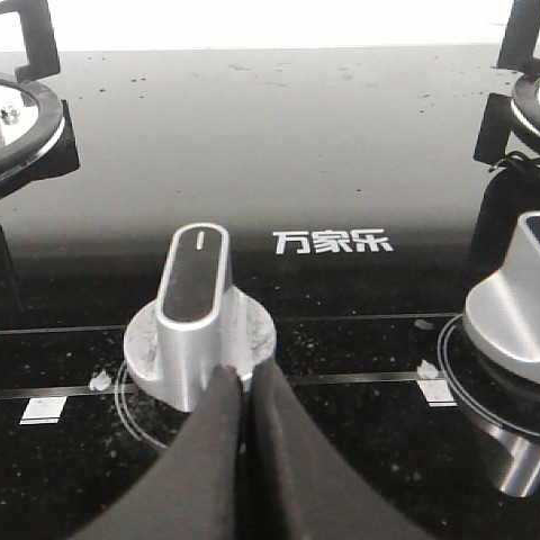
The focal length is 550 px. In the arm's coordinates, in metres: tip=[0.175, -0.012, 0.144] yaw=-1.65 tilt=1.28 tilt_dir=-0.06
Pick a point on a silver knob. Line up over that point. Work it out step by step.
Silver knob: at (196, 309)
Spot straight below the gripper: (247, 501)
Gap right in the picture ≈ -0.011 m
Gap up in the picture ≈ 0.022 m
Picture right, in the arm's axes = (cos(yaw), sin(yaw)) = (cos(-1.65), sin(-1.65)) = (-0.079, -0.997)
Picture up, in the arm's axes = (-sin(yaw), cos(yaw)) = (0.997, -0.079)
Move = gap right × picture right + gap up × picture up = -0.011 × (-0.079, -0.997) + 0.022 × (0.997, -0.079) = (0.023, 0.009) m
Target = tip + move = (0.175, -0.012) + (0.023, 0.009) = (0.198, -0.003) m
Distance to move = √(0.023² + 0.009²) = 0.025 m
Lined up before moving (within 0.02 m)? 0.025 ≥ 0.02, so no
